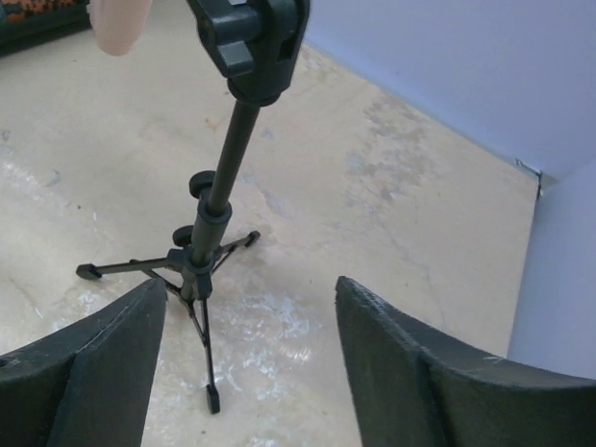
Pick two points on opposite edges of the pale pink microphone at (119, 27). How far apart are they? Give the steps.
Physical span ≈ 3.0 cm
Edges: (92, 27), (143, 27)
Span in the image = 143 − 92 = 51 px
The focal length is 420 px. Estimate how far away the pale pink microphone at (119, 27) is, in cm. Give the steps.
Depth = focal length × physical span ÷ span in the image = 420 × 3.0 ÷ 51 = 24.7 cm
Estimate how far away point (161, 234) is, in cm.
39.8
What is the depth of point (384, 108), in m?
0.55
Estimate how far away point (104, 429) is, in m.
0.09
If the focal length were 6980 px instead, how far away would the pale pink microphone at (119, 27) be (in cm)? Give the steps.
Depth = focal length × physical span ÷ span in the image = 6980 × 3.0 ÷ 51 = 410.6 cm
